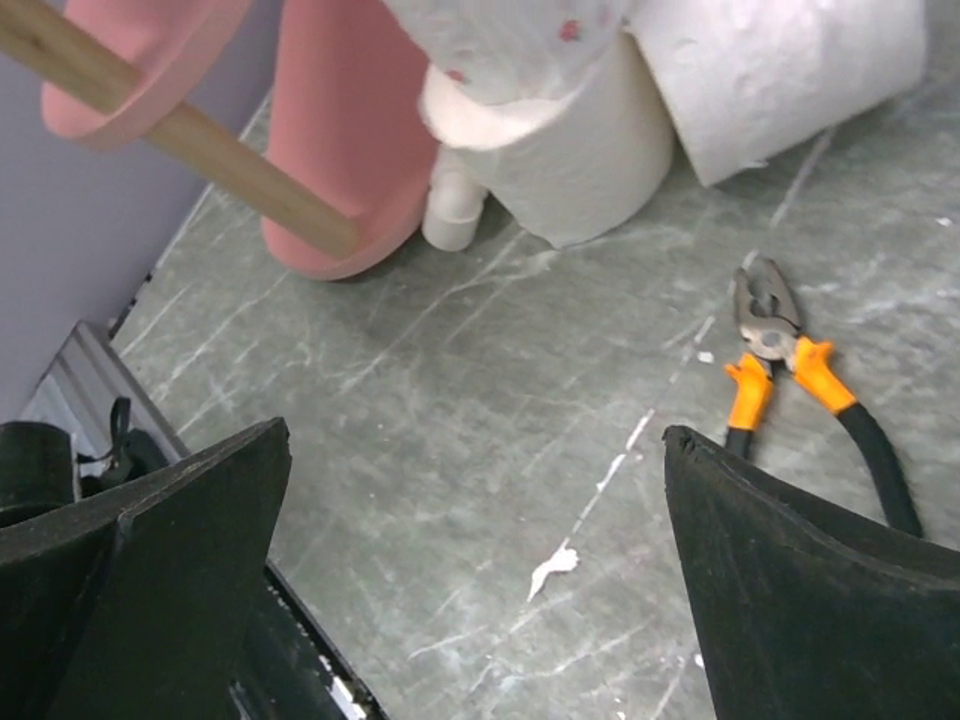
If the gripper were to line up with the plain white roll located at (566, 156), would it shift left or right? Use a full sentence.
To bring the tool in line with the plain white roll located at (566, 156), nudge it right.
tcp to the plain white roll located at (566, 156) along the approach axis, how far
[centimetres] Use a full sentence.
Along where the gripper points, the separation between its tips and the plain white roll located at (566, 156) is 20.7 cm.
